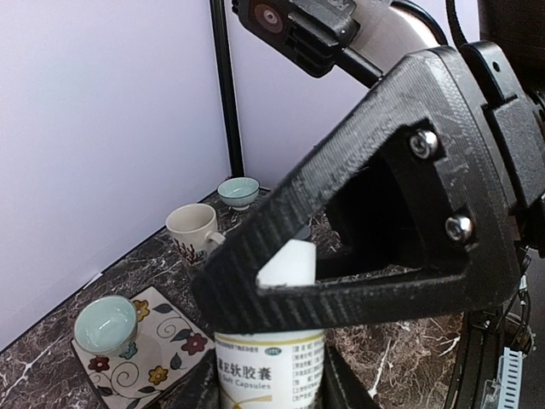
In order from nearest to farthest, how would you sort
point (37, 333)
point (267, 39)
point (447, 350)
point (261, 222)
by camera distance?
point (261, 222)
point (267, 39)
point (447, 350)
point (37, 333)

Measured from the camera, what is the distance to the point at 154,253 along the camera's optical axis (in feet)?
2.120

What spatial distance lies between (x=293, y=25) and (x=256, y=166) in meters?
0.848

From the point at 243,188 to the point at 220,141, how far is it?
0.197 meters

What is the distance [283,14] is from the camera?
0.097 metres

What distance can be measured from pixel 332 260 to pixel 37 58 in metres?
0.613

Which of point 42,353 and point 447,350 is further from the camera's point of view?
point 42,353

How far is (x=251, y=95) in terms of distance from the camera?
818 millimetres

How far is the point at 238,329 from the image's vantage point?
0.064 metres

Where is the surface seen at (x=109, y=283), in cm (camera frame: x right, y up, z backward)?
(-34.4, -17.0, -56.7)

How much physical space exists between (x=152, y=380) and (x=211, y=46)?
0.820m

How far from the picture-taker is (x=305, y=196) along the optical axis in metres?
0.061

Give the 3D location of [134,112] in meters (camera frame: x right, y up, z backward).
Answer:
(-0.306, 0.217, -0.613)

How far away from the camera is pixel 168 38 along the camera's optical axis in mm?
627

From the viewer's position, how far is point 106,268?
62.9cm

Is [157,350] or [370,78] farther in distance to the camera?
[157,350]

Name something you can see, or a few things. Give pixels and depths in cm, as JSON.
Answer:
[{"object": "white bottle", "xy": [268, 362], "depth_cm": 6.7}]

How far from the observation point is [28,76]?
38.5 centimetres
